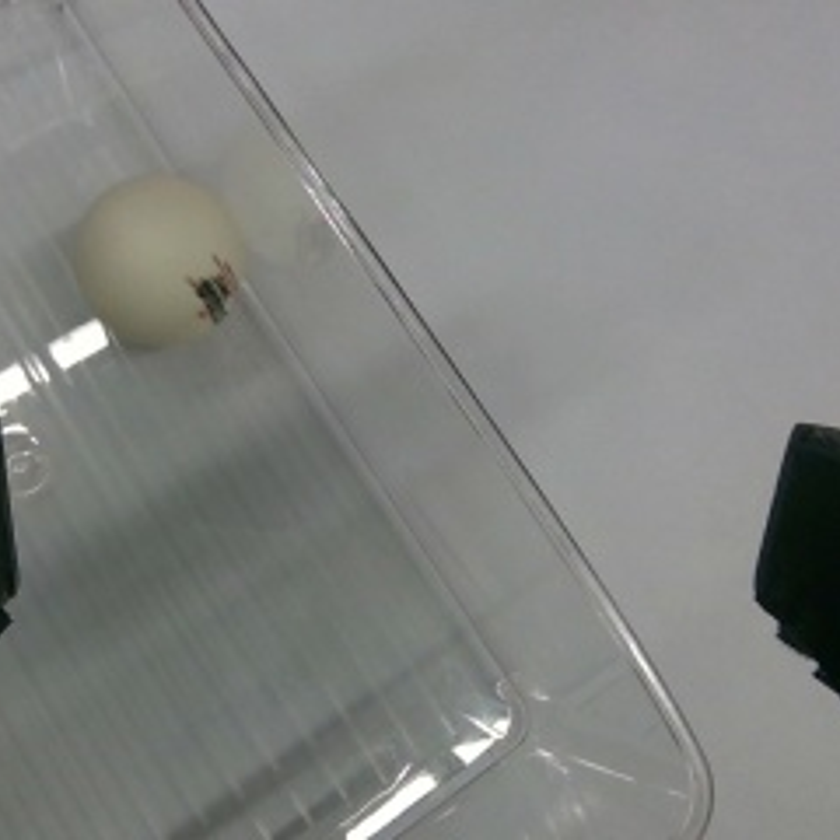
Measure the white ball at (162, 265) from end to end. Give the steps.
True size ≈ 4.3 cm
Edges: (121, 183), (196, 333)
Size in the image = √((196 − 121)² + (333 − 183)²) = 168 px
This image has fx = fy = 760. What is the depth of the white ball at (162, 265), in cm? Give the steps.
Depth = focal length × true size ÷ size in the image = 760 × 4.3 ÷ 168 = 19.5 cm
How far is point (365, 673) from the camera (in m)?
0.193
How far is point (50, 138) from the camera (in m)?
0.212
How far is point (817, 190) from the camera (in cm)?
23.4
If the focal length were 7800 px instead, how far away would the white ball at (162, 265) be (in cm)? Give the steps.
Depth = focal length × true size ÷ size in the image = 7800 × 4.3 ÷ 168 = 199.6 cm
